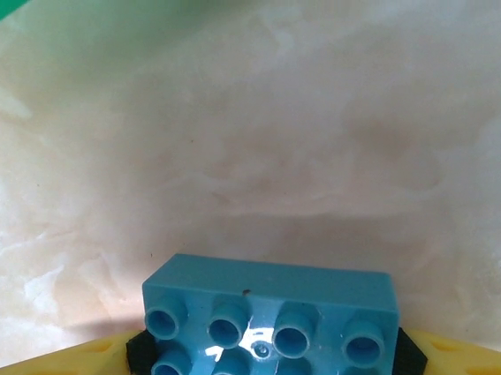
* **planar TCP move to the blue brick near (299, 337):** 1 cm right and 1 cm up
